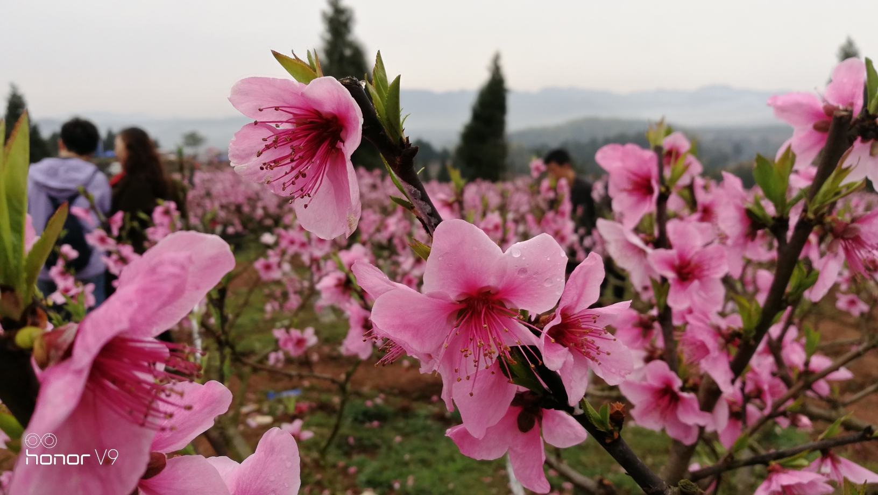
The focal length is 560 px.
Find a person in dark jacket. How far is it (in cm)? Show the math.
Pixel: (139, 182)
Opposite edges: (136, 127), (141, 253)
Apparent span = √((141 - 136)² + (253 - 127)²) = 126 px
Actual span ≈ 88.0 cm
Depth = focal length · actual span / apparent span = 560 · 88.0 / 126 = 391.1 cm
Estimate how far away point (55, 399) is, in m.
0.70
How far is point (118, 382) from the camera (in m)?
0.81
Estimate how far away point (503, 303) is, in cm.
102.0
